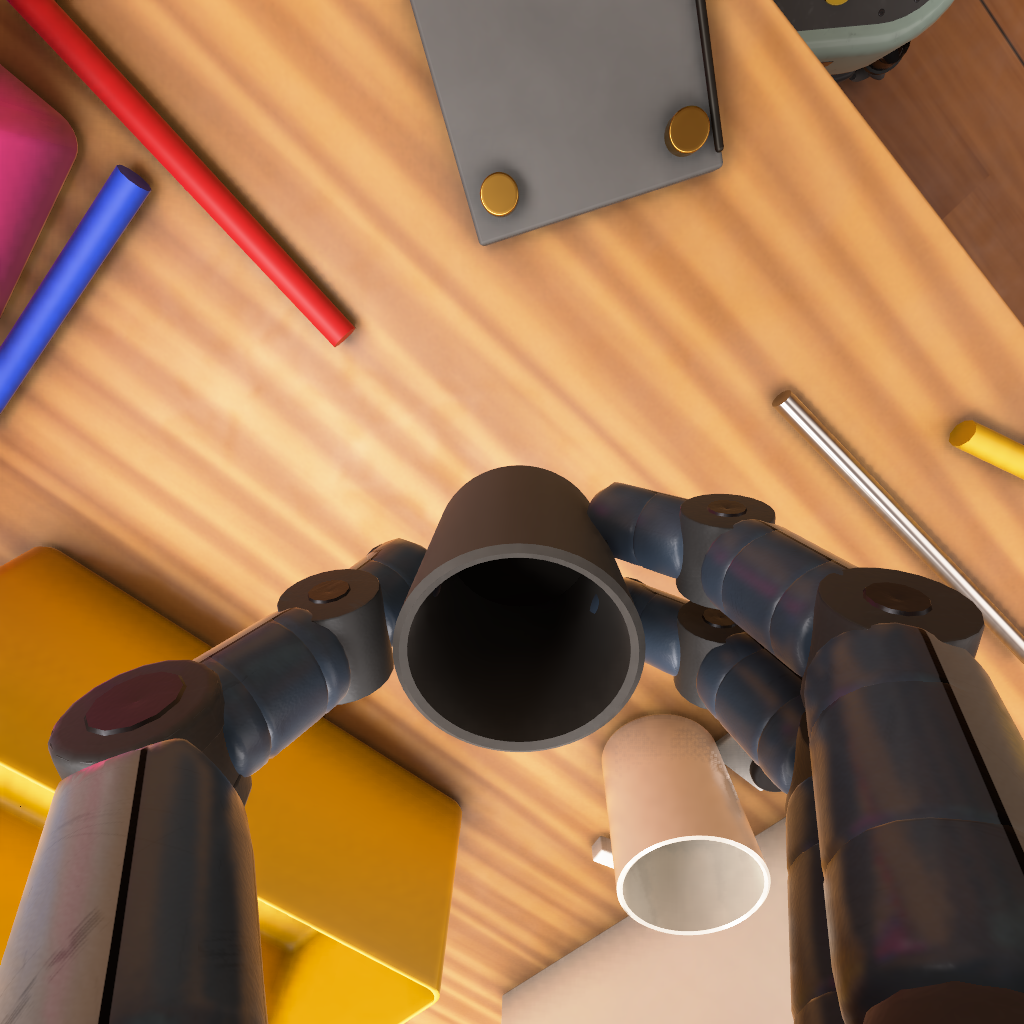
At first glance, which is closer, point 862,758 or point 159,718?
point 862,758

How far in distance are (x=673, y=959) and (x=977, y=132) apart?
1.40 meters

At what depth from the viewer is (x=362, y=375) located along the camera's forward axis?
322 millimetres

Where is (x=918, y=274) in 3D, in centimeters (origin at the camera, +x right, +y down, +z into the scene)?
(21.0, -12.3, 29.3)

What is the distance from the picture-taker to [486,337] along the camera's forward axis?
0.31 meters

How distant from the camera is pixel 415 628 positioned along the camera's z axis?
10.5cm

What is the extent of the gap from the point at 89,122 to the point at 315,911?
0.43 metres

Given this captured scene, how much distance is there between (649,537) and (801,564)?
0.03 m

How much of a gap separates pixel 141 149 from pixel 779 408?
0.35 metres

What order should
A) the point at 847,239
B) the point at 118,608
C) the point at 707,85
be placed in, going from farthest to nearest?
the point at 118,608 > the point at 847,239 > the point at 707,85

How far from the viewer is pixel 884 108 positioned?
1.03 m

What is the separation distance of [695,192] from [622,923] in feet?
1.87

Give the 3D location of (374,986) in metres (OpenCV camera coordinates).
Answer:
(-0.096, 0.330, 0.396)

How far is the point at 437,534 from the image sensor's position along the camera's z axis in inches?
4.50

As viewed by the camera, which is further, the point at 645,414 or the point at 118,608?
the point at 118,608

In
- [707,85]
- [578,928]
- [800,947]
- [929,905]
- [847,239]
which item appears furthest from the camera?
[578,928]

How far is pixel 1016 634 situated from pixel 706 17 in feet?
1.30

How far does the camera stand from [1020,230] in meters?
1.10

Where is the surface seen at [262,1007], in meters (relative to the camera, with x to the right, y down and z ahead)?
(-0.023, 0.045, 0.052)

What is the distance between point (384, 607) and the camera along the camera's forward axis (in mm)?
108

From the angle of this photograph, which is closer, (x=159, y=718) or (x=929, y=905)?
(x=929, y=905)

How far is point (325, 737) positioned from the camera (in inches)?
16.09

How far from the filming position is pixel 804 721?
8.4cm
